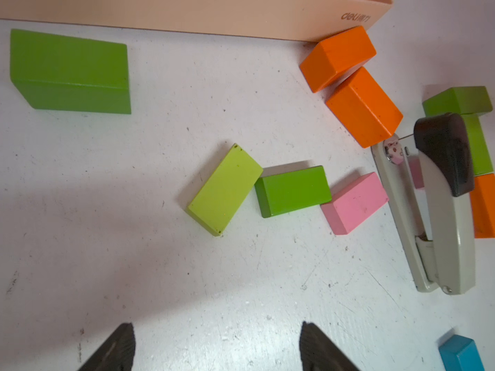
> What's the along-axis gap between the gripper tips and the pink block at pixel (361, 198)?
11.9 cm
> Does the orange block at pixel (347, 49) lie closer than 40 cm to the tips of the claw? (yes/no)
Yes
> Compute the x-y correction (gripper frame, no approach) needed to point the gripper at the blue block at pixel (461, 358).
22.1 cm right, 12.2 cm down
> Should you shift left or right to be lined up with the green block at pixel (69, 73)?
Left
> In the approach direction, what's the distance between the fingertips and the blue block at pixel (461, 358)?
6.6 cm
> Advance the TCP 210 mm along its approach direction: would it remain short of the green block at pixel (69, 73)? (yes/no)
No
